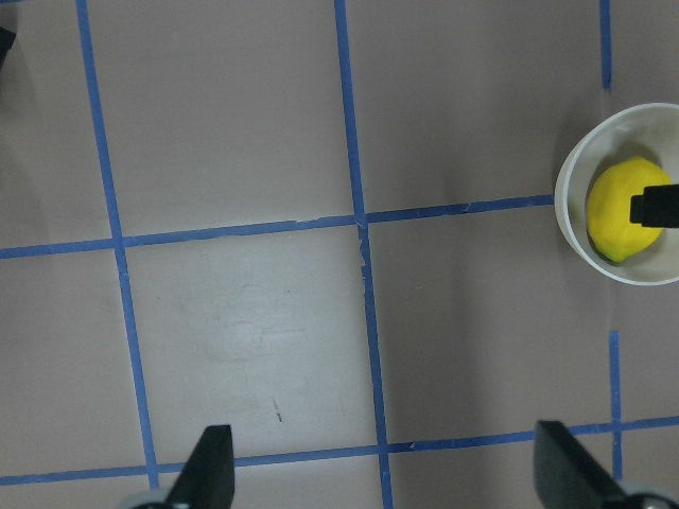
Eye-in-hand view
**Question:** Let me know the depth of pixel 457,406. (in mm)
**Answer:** 501

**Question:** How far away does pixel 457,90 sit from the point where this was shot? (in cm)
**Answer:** 46.2

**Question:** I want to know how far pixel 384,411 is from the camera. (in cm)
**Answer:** 50.1

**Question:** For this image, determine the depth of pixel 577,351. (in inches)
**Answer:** 19.4

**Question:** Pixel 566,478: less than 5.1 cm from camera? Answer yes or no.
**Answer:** no

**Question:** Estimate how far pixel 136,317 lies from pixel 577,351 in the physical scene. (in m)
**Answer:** 0.443

